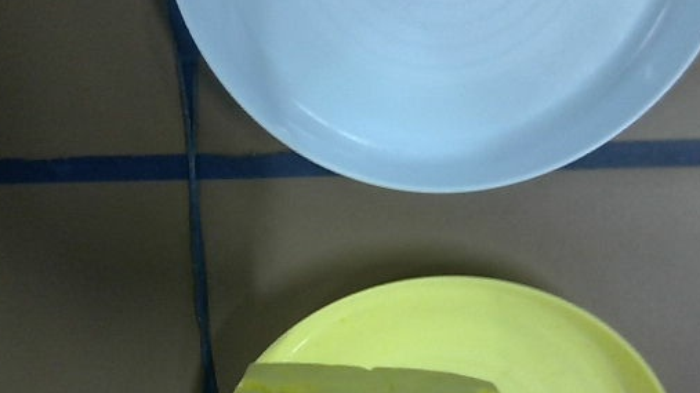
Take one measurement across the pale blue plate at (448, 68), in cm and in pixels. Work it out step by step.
Real size ≈ 16.4 cm
Edges: (206, 62), (692, 62)
Size in pixels = 692 − 206 = 486 px
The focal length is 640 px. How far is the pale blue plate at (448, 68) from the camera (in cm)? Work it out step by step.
Distance from the camera = focal length × real size / size in pixels = 640 × 16.4 / 486 = 21.6 cm
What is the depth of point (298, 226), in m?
0.254
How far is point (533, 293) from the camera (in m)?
0.245
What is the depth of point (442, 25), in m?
0.226
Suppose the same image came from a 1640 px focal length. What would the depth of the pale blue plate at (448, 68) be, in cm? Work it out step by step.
Distance from the camera = focal length × real size / size in pixels = 1640 × 16.4 / 486 = 55.3 cm
